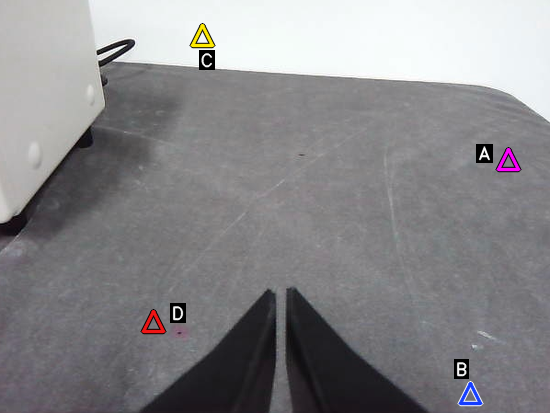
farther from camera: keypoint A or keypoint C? Keypoint C
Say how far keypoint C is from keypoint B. 60.3 cm
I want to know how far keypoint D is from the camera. 25.3 cm
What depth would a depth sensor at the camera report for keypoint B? 22.9 cm
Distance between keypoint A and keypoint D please 42.5 cm
